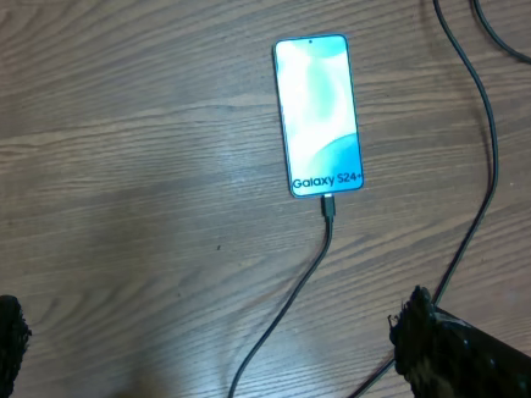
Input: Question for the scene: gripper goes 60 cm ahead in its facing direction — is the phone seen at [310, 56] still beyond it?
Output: No.
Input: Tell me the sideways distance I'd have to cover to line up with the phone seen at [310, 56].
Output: Right: 9 cm.
